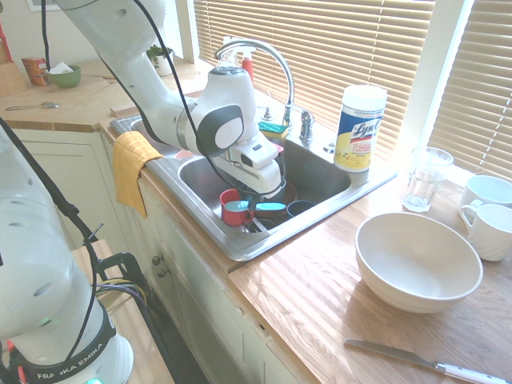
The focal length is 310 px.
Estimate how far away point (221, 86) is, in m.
0.539
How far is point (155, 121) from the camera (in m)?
0.562
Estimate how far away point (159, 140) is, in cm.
59.3
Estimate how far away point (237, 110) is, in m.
0.548
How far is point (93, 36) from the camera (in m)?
0.374
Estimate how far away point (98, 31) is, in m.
0.357
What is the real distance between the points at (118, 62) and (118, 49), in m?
0.053
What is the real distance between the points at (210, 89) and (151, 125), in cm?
12.9
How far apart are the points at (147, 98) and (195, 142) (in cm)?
11.5
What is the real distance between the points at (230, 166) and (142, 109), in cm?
23.5
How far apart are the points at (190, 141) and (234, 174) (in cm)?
21.1
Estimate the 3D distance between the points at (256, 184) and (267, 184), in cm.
4.2
